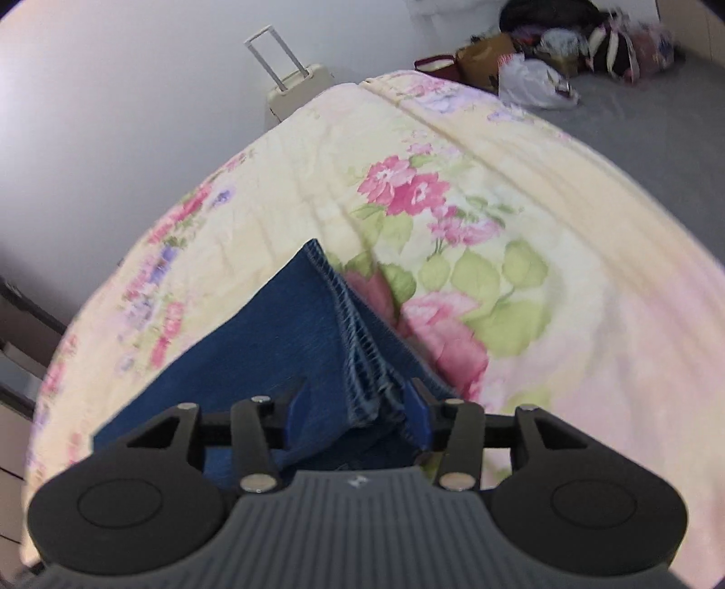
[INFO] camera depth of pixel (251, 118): 163.7 centimeters
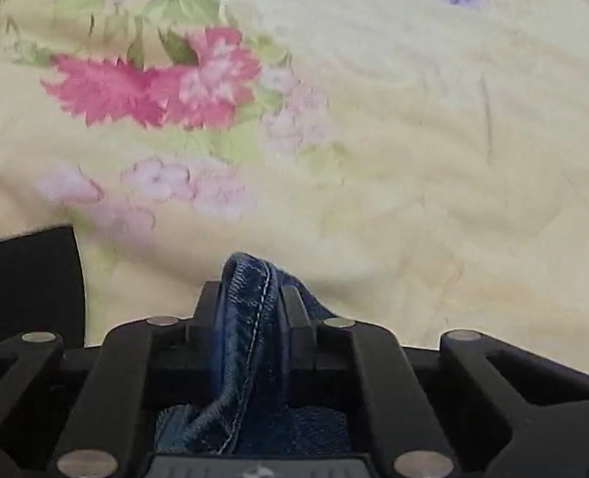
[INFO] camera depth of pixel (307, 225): 26.2 centimeters
